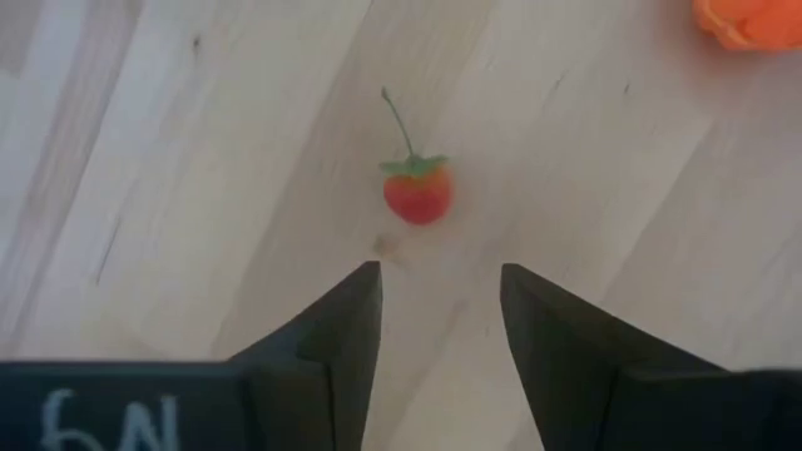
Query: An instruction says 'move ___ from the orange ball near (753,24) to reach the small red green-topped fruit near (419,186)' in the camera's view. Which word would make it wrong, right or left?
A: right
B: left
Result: A
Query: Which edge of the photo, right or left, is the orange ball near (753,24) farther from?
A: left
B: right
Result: A
